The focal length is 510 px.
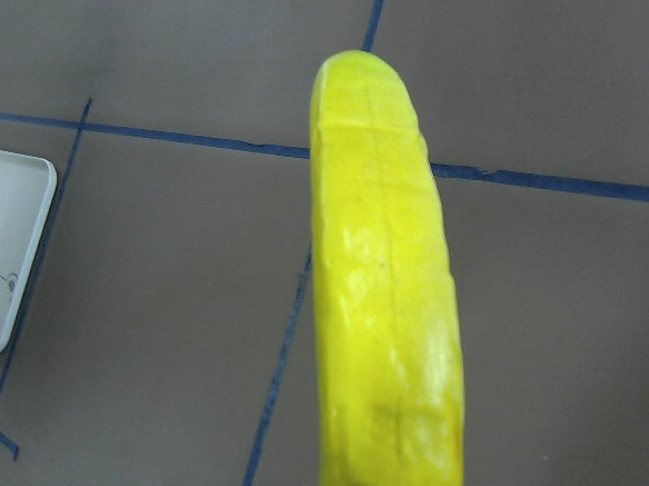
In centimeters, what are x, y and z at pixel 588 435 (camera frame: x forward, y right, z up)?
(31.8, 16.4, -12.0)

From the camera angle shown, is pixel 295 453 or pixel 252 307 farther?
pixel 252 307

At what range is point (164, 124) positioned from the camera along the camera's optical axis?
1.923 ft

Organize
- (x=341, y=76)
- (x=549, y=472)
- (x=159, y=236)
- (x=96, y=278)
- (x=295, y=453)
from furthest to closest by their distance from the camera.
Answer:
(x=96, y=278) > (x=159, y=236) > (x=295, y=453) > (x=549, y=472) > (x=341, y=76)

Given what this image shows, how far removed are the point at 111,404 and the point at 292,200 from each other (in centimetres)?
29.2

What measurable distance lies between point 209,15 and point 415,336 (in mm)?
571

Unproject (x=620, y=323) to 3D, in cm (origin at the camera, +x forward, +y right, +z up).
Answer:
(32.1, 18.5, -5.0)

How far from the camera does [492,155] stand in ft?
1.263

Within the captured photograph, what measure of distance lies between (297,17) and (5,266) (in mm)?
512

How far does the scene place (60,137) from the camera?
0.691 m

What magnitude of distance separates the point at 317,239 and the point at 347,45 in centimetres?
40.0

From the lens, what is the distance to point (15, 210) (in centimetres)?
71.0

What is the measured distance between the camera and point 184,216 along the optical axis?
0.540m

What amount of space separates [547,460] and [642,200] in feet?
0.582

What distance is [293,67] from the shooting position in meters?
0.503

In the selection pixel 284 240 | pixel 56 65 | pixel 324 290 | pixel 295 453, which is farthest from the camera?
pixel 56 65

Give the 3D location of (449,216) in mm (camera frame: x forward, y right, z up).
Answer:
(393, 95, 20)

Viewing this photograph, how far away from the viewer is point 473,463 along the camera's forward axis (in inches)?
13.70

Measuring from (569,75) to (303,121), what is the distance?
0.227 metres

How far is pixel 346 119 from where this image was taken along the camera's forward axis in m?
0.130

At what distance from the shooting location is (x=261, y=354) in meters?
0.455
